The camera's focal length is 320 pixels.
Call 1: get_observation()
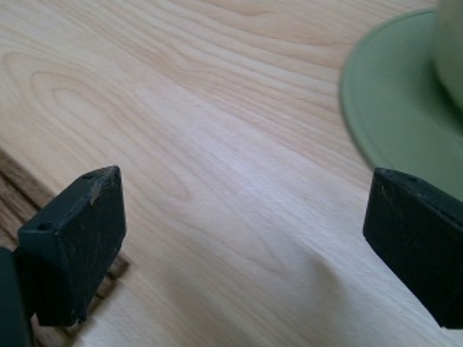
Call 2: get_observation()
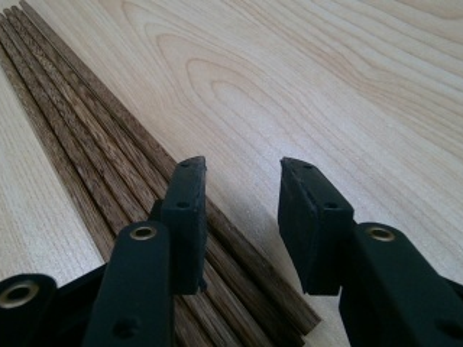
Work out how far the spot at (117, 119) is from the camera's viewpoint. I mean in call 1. Approximately 15.8 centimeters.
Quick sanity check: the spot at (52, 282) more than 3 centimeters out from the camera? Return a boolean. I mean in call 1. true
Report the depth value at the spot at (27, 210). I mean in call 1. 13.0 centimeters from the camera.
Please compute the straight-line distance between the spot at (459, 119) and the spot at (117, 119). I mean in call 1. It's about 16.3 centimeters.
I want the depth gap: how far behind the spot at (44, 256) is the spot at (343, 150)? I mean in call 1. I'd say 8.6 centimeters.
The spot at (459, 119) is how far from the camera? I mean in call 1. It's roughly 14.8 centimeters from the lens.
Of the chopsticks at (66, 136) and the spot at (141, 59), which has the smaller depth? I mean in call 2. the chopsticks at (66, 136)
